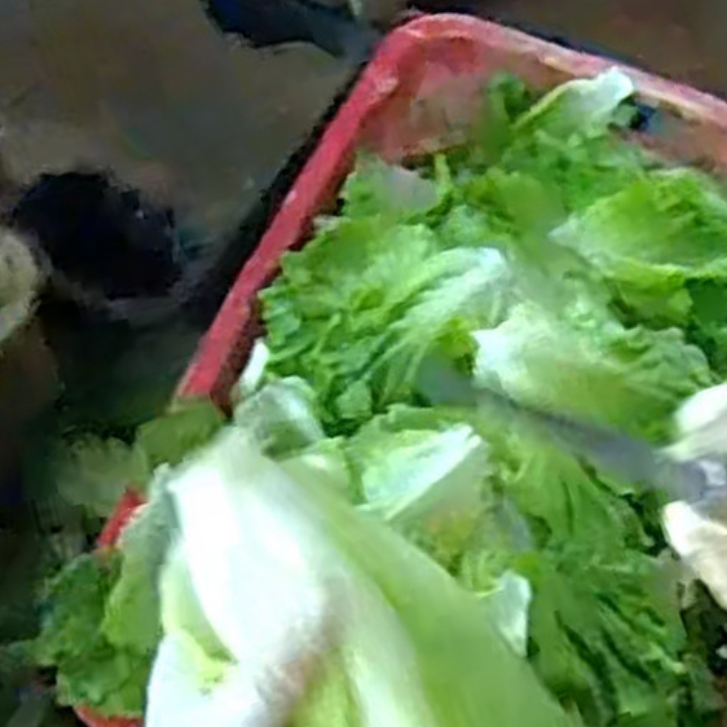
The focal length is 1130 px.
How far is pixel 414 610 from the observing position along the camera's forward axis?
1.182ft

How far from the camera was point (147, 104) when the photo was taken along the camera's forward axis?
144.1 cm

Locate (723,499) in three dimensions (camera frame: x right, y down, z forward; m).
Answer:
(0.109, 0.041, 0.343)

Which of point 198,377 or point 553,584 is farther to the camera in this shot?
point 198,377

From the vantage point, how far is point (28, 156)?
142.9 centimetres

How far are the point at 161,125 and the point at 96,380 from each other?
1.053 ft

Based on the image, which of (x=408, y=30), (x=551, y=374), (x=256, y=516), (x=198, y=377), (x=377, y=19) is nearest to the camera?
(x=256, y=516)

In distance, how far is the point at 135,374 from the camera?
1356 mm

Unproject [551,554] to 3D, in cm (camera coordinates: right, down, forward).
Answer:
(12.8, 12.9, 77.8)

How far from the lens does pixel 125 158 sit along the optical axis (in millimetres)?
1396

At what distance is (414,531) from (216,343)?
0.793 feet

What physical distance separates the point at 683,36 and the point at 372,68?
100.2 centimetres

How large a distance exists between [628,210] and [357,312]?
0.859ft

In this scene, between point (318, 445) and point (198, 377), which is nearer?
point (318, 445)

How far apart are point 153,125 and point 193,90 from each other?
74mm

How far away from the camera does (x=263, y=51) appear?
150.0 centimetres

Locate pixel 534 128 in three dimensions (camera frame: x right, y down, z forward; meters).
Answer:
(0.151, -0.206, 0.977)

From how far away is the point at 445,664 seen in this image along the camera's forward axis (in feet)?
1.165

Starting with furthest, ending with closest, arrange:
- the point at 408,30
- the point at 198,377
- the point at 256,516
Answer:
the point at 408,30 → the point at 198,377 → the point at 256,516

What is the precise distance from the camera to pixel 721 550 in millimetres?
349

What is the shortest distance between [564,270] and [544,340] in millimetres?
95

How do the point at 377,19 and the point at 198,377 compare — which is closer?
the point at 198,377

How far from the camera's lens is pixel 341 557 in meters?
0.353
